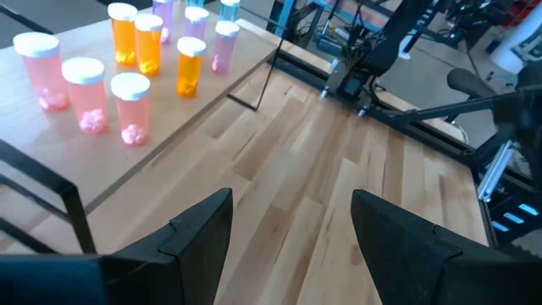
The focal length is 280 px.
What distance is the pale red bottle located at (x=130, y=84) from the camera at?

20.8 cm

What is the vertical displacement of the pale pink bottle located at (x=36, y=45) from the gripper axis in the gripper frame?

6.3 cm up

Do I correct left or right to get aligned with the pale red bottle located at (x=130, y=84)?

left

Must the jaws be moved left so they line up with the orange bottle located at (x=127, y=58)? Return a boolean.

true

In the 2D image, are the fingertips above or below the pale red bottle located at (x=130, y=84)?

below

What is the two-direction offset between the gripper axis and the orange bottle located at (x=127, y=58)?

17.7 cm to the left, 5.3 cm up

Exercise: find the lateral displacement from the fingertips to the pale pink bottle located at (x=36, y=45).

18.9 cm to the left

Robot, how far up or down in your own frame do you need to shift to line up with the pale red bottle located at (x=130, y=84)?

3.5 cm up

